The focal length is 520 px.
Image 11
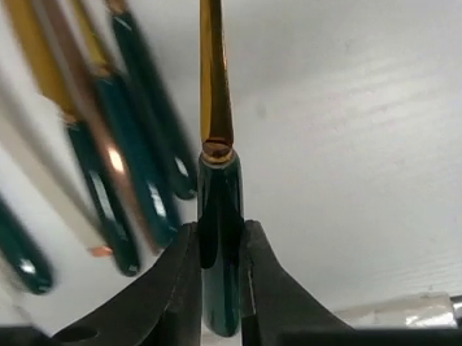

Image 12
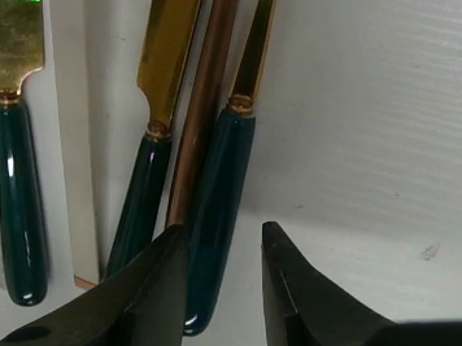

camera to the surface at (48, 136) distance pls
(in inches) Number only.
6.8
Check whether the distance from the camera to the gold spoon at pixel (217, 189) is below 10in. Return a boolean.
True
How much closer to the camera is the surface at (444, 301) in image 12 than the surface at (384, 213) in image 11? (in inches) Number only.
2.4
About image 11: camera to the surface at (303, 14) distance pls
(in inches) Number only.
7.4
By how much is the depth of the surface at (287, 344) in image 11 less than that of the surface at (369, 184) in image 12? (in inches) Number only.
4.5
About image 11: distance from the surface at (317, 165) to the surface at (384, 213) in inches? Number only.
1.5
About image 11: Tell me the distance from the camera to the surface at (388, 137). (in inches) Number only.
8.1
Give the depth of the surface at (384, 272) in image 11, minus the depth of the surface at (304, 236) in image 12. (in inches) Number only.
3.0
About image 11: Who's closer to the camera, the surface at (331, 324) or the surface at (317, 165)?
surface at (331, 324)
